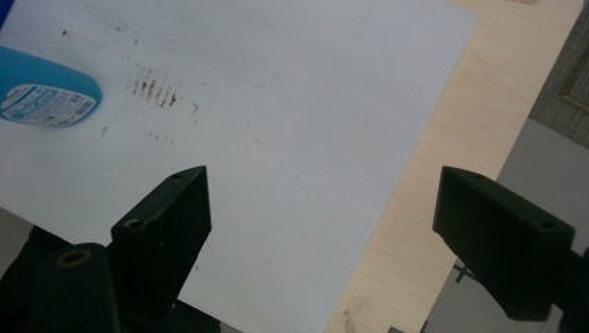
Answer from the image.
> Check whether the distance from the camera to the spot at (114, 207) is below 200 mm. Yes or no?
No.
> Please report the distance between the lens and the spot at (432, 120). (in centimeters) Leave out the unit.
39.7
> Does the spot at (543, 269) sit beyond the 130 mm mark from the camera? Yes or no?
No.
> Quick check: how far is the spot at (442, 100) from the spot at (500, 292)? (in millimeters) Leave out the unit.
373
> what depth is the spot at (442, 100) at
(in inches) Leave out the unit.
15.6
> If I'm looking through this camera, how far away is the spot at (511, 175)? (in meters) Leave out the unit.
1.052
